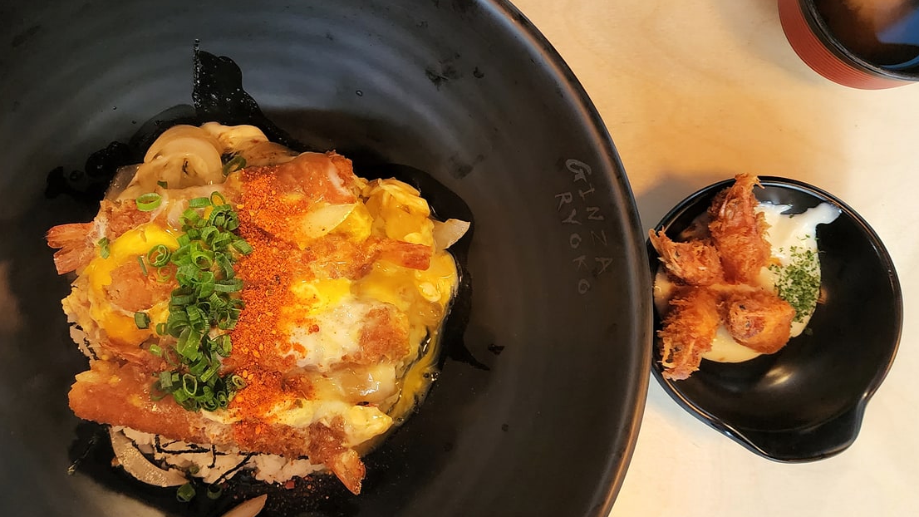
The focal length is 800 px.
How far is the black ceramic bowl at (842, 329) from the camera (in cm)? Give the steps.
Opposite edges: (778, 176), (778, 461)
Real size: about 14.0 cm
Size in the image = 461 - 176 = 285 px
Depth = focal length * real size / size in the image = 800 * 14.0 / 285 = 39.3 cm
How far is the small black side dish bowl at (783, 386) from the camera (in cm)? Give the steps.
Opposite edges: (778, 176), (778, 462)
Real size: about 14.1 cm
Size in the image = 462 - 176 = 286 px
Depth = focal length * real size / size in the image = 800 * 14.1 / 286 = 39.4 cm
